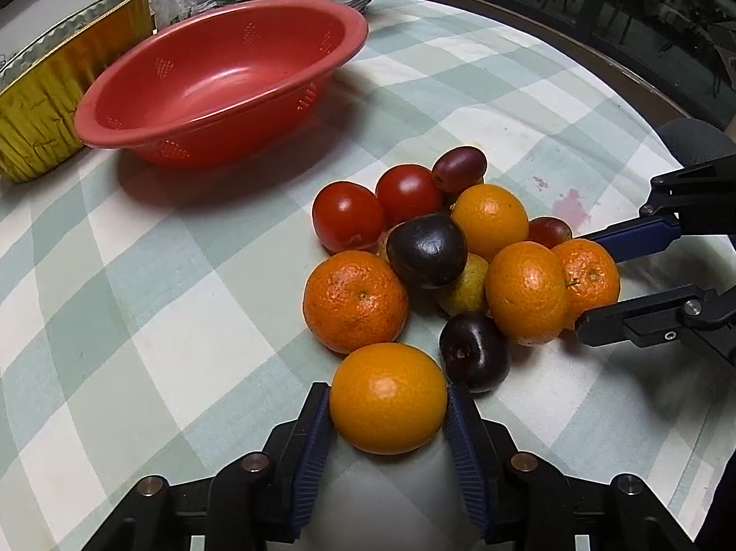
Q1. If the smooth round orange at x=387, y=390 had to go to where the red bowl at x=222, y=83 is, what would the move be in the camera's left/right, up/down and forward/back directions?
A. right by 13.2 cm, down by 19.9 cm, forward by 12.5 cm
B. right by 13.2 cm, up by 19.9 cm, forward by 12.5 cm
C. left by 13.2 cm, up by 19.9 cm, forward by 12.5 cm
D. left by 13.2 cm, down by 19.9 cm, forward by 12.5 cm
A1. C

Q2. Quick one: the smooth round orange at x=387, y=390 wider than 7 cm?
A. Yes
B. No
A2. B

